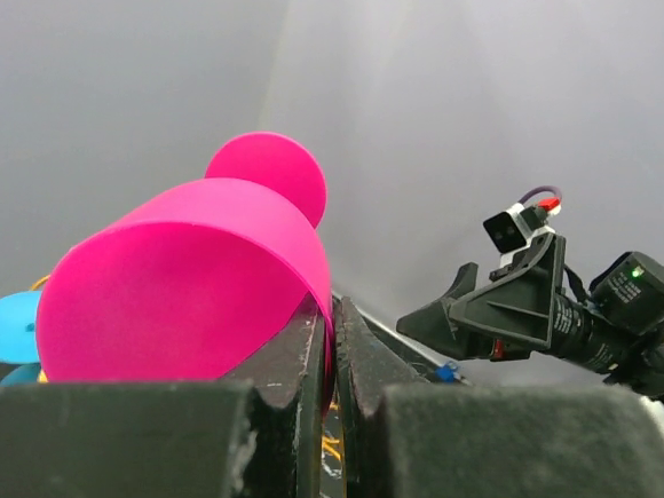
| distant one of pixel (153, 17), pixel (215, 71) | pixel (215, 71) |
| distant one of pixel (356, 294), pixel (602, 344) | pixel (356, 294) |
| distant one of pixel (523, 287), pixel (443, 370) | pixel (443, 370) |
| pixel (452, 110) distance from lens | 30.0 in |
